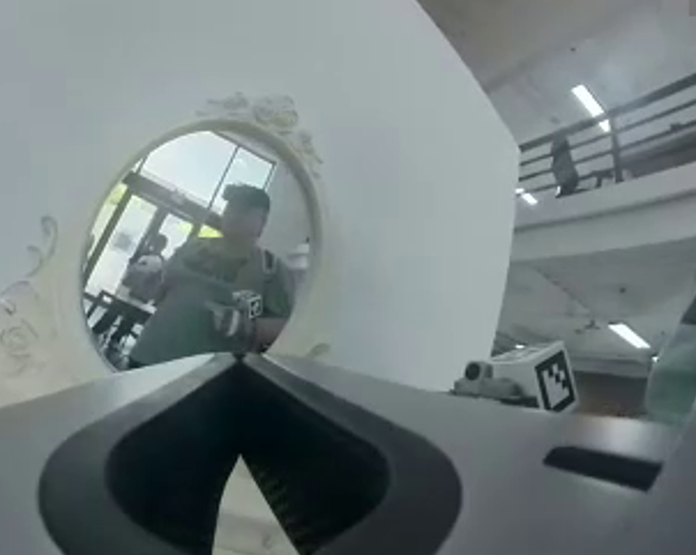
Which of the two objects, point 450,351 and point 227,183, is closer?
point 227,183

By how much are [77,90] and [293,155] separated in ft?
1.53

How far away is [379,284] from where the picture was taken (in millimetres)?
836

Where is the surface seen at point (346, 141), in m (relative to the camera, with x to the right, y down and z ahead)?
(0.007, -0.317, 0.787)

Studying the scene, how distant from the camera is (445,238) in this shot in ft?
3.20

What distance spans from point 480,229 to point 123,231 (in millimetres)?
971

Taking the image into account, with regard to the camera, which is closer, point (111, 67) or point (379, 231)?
point (111, 67)

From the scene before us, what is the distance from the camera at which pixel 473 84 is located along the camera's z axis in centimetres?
112.2

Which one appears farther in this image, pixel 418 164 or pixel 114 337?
pixel 418 164

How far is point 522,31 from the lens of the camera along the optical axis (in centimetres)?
392.3

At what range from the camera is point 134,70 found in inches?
20.11

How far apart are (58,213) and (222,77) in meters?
0.44

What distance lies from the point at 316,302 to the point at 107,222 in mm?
447

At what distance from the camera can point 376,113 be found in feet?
2.78

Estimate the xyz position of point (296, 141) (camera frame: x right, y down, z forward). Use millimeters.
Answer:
(-101, -283, 686)

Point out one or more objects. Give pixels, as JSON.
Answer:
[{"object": "mirror", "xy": [203, 242]}]

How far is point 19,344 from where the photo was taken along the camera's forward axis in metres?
0.43

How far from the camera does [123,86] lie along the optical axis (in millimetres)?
501
